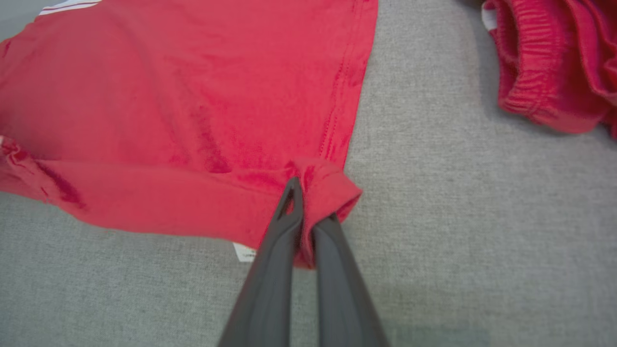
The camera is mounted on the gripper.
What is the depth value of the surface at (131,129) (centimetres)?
Approx. 17.7 cm
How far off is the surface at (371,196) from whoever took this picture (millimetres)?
Approx. 135 mm
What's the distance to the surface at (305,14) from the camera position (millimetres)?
Approx. 183 mm
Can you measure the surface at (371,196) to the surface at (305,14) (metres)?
Approx. 0.151 m
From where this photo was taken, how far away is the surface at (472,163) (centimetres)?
Approx. 13.2 cm
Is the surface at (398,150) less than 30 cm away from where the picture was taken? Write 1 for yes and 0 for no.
1
